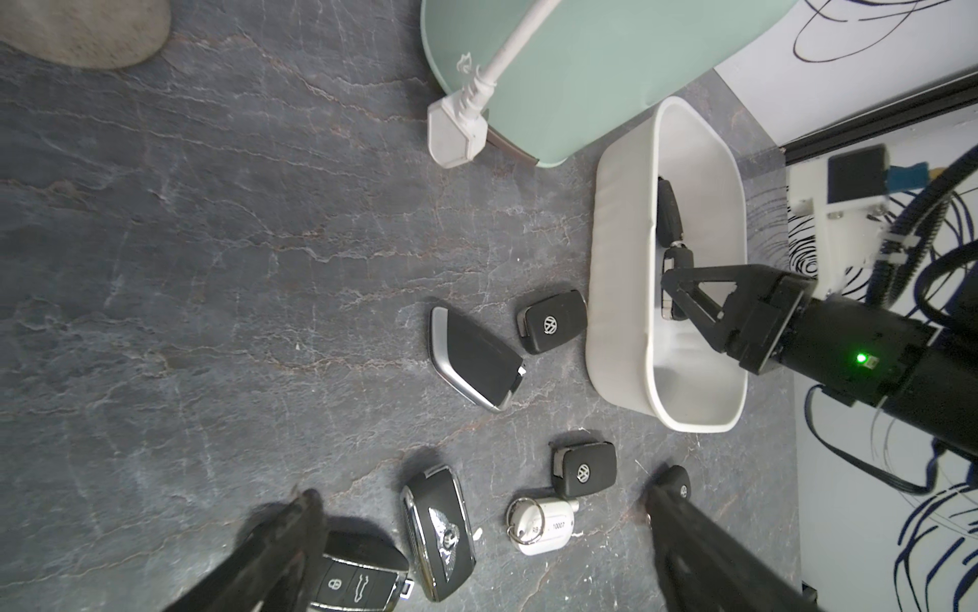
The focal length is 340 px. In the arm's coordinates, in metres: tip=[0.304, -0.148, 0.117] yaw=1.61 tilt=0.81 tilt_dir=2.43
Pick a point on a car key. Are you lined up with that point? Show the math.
Car key: pixel (364, 581)
Spot straight below the gripper: (364, 425)
Gap right in the image ≈ -0.004 m
Gap up in the image ≈ -0.063 m
Image right, in the arm's axes = (cos(yaw), sin(yaw)) = (cos(1.61), sin(1.61)) = (-0.039, 0.999)
Image up, in the arm's axes = (-sin(yaw), cos(yaw)) = (-0.999, -0.039)
Move = gap right * image right + gap up * image up = -0.004 * (-0.039, 0.999) + (-0.063) * (-0.999, -0.039) = (0.063, -0.002) m
Goal = tip + move = (0.304, -0.148) + (0.063, -0.002) = (0.367, -0.150) m
Length of the move = sqrt(0.063^2 + (-0.002)^2) = 0.063 m
Lined up (within 0.02 m)? 0.063 >= 0.02, so no
